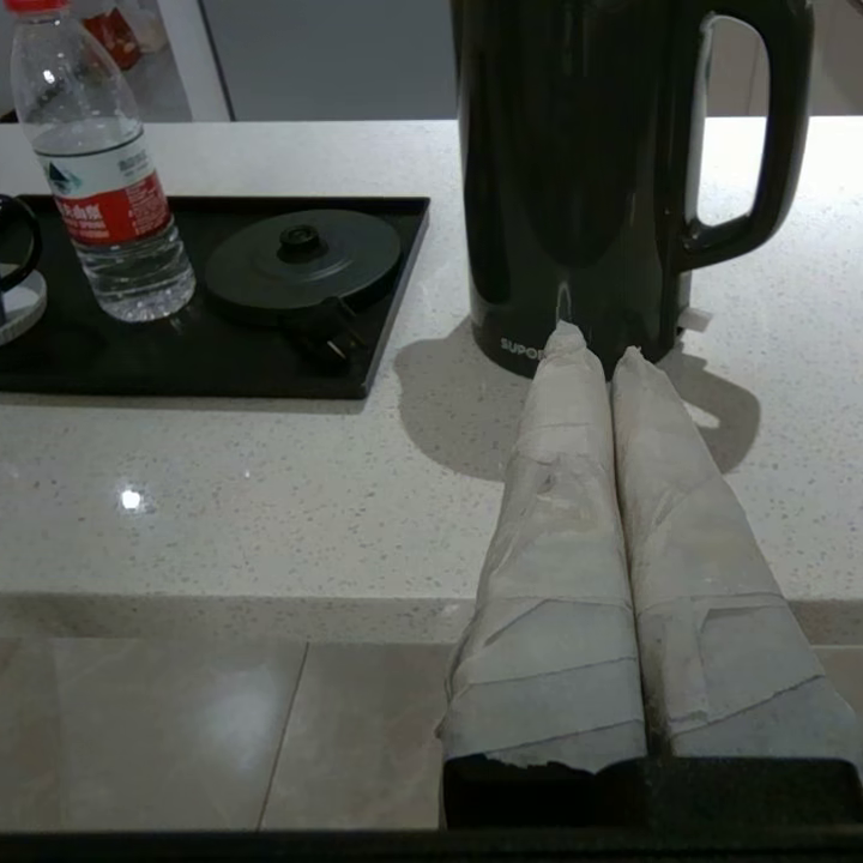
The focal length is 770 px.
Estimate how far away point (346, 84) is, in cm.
181.5
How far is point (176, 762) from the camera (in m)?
1.150
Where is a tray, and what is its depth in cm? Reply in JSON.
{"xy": [187, 355], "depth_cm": 49.0}
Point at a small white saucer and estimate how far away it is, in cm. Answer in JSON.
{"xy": [28, 295], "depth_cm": 52.0}
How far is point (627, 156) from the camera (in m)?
0.376
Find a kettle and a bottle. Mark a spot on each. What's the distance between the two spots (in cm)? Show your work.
Kettle: at (581, 70), depth ≈ 34.8 cm
Bottle: at (76, 106), depth ≈ 42.9 cm
Gap in the image plane ≈ 28.4 cm
Depth gap = 42.9 - 34.8 = 8.1 cm
Straight-line distance = √(gap in the image plane² + depth gap²) = √(28.4² + 8.1²) = 29.5 cm
